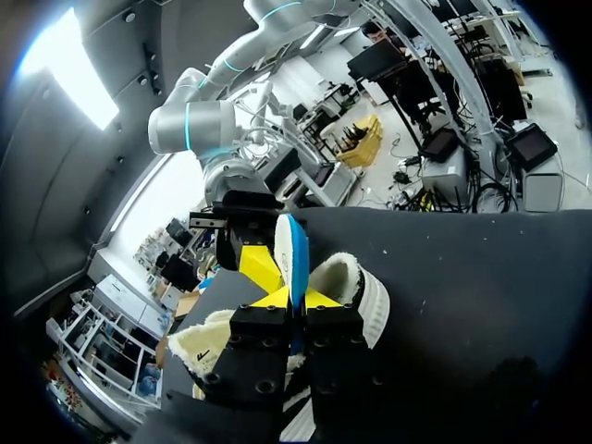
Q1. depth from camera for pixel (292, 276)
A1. 10 centimeters.

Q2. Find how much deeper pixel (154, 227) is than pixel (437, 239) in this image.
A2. 362 centimeters.

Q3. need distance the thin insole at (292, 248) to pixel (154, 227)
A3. 501 centimeters.

